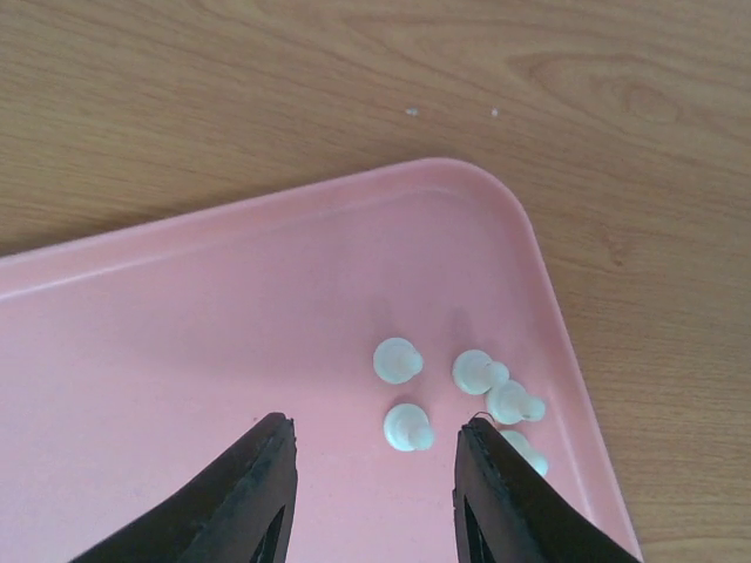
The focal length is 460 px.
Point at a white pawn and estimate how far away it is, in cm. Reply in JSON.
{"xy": [407, 431], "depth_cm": 15.6}
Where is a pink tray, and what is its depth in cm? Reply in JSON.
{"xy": [153, 337], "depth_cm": 14.7}
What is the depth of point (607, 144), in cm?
19.8
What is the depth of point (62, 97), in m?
0.154
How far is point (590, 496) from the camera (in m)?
0.169
